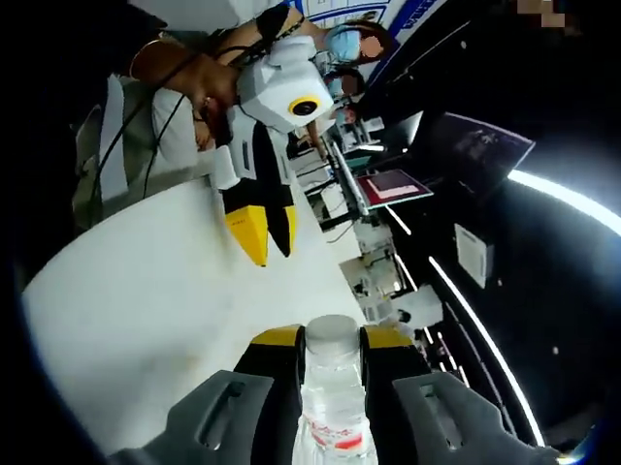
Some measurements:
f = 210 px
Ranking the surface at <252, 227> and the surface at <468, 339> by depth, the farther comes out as the surface at <468, 339>.
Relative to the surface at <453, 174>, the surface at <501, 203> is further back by 141.7 centimeters.
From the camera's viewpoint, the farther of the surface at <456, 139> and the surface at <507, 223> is the surface at <507, 223>.
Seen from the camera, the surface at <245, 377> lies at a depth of 5.3 centimeters.
